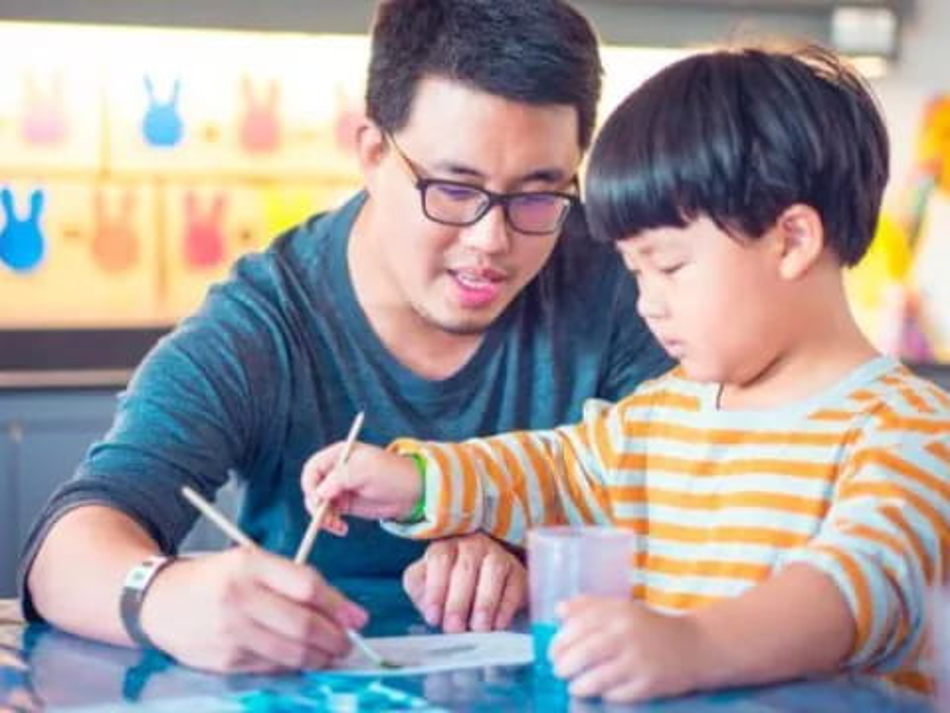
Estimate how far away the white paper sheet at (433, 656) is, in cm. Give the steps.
Edge pixels: (337, 664), (532, 656)
True span ~ 12.8 cm
Span in pixels = sqrt((532 - 337)**2 + (664 - 656)**2) = 195 px
Focal length ~ 2400 px
Distance from the camera = focal length * true span / span in pixels = 2400 * 12.8 / 195 = 157.5 cm
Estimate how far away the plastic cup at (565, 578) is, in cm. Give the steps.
Edge pixels: (548, 526), (548, 675)
True span ~ 8.9 cm
Span in pixels = 675 - 526 = 149 px
Distance from the camera = focal length * true span / span in pixels = 2400 * 8.9 / 149 = 143.4 cm
